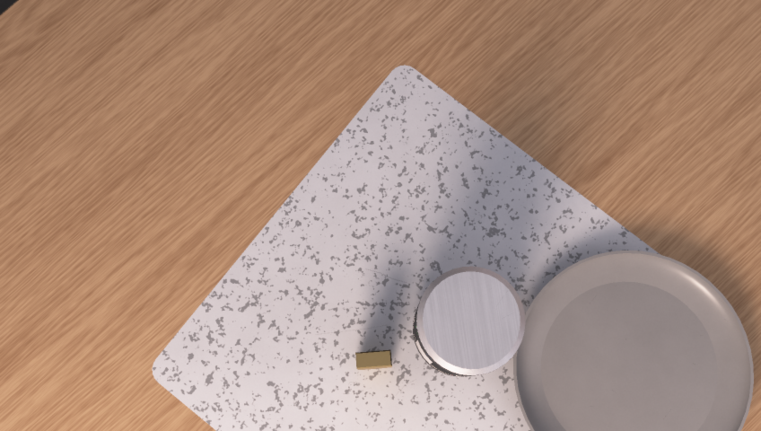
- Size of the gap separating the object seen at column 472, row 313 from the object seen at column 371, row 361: 20 mm
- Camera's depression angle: 80 degrees
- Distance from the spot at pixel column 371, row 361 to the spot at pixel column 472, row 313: 89 mm
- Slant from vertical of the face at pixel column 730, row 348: 66 degrees
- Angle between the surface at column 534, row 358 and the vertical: 71 degrees
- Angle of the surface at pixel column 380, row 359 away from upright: 90 degrees
